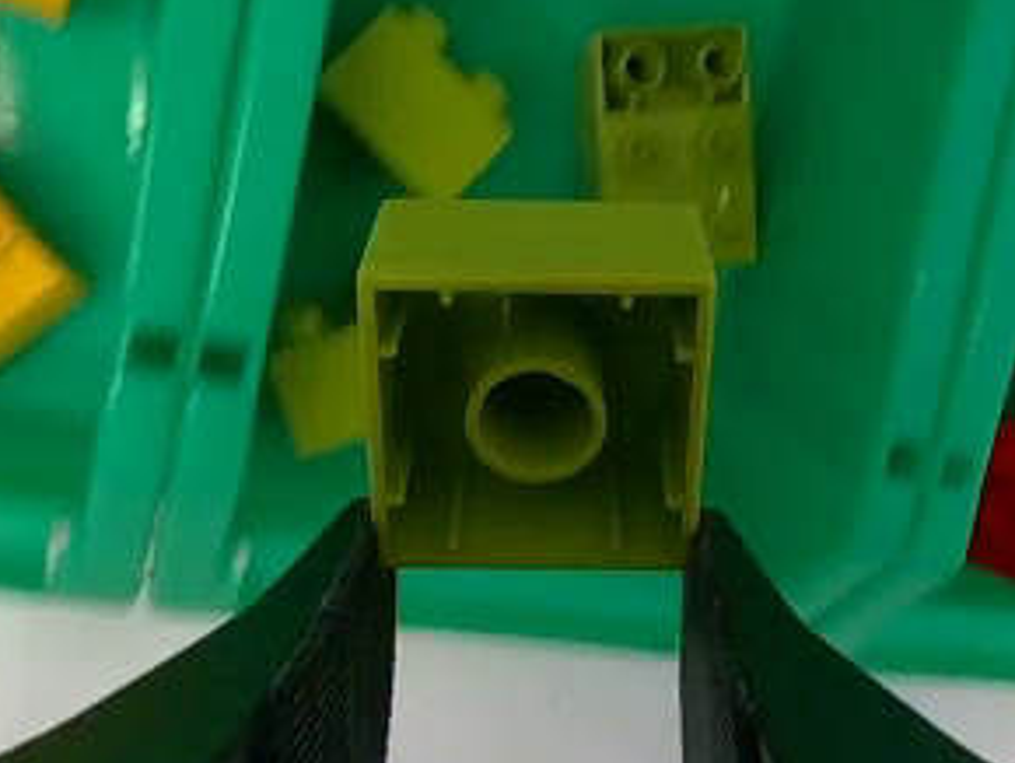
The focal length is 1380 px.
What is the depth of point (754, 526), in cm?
25.5
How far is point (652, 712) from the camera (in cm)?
30.8
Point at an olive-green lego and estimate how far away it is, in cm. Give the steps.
Position in the image: (537, 334)
Opposite edges: (534, 564), (540, 204)
Size in the image = sqrt((540 - 534)^2 + (564 - 204)^2) = 360 px
Actual size ≈ 3.6 cm
Distance from the camera = focal length * actual size / size in the image = 1380 * 3.6 / 360 = 13.8 cm
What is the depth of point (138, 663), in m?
0.277
